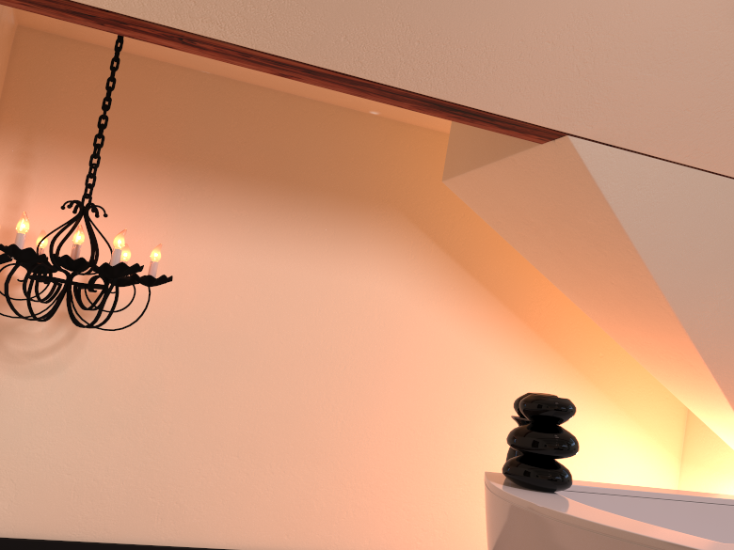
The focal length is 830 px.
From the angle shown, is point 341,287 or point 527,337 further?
point 527,337

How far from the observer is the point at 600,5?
1914 millimetres

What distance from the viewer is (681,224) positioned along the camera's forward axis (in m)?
2.49

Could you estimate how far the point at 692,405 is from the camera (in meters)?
3.25

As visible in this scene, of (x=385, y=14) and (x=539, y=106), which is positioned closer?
(x=385, y=14)

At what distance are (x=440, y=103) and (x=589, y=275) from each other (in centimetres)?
102

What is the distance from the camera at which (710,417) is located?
3240mm

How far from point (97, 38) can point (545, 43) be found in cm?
182

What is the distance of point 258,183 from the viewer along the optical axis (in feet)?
10.9

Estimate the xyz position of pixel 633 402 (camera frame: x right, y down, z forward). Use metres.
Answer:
(1.25, 0.60, 3.87)

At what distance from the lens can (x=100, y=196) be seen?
312 centimetres

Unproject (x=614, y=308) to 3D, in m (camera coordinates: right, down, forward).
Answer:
(0.88, 0.12, 2.95)

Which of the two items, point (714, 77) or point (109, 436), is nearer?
point (714, 77)

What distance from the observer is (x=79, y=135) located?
3114 millimetres

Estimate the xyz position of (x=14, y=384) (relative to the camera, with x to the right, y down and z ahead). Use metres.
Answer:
(-1.25, 0.39, 2.97)

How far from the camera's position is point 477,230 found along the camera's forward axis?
3639mm

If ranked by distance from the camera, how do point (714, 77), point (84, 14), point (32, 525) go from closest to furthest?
point (84, 14), point (714, 77), point (32, 525)

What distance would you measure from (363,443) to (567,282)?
1.07m

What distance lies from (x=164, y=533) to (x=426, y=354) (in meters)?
1.26

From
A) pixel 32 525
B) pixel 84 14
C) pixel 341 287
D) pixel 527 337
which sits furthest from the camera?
pixel 527 337

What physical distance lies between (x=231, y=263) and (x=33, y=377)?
828mm

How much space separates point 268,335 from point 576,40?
1.76 meters

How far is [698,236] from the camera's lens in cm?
253
